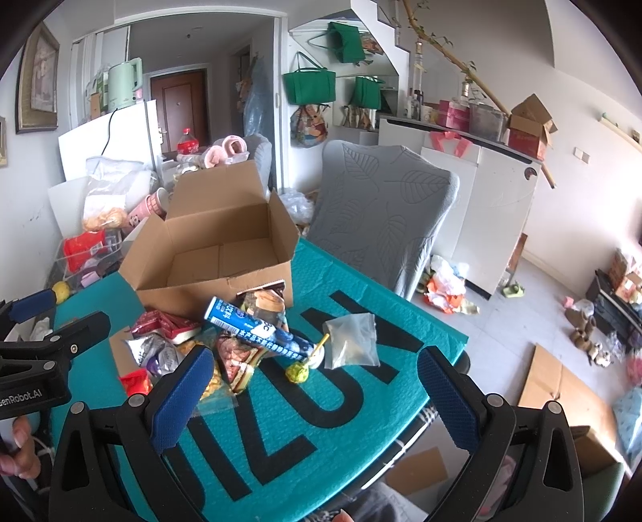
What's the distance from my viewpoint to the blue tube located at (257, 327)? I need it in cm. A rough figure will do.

26

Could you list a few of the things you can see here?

Cardboard boxes, snack packets, covered chair, green bags, kettle

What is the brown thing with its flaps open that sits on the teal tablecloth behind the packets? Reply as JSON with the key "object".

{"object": "cardboard box"}

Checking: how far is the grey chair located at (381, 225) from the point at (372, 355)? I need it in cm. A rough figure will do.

41

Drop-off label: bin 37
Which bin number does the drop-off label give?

The label gives bin 37.

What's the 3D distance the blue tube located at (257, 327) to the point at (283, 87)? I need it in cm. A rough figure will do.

212

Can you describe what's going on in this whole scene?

A cluttered room is seen from above a table with a teal cloth, where an open cardboard box sits beside a pile of packets and a blue tube. Black gripper jaws with blue pads reach in from both sides. Behind the table are a chair in a grey leaf-patterned cover, a white cabinet, green bags on the wall and more boxes on the floor.

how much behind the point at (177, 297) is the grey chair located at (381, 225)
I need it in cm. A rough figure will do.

31

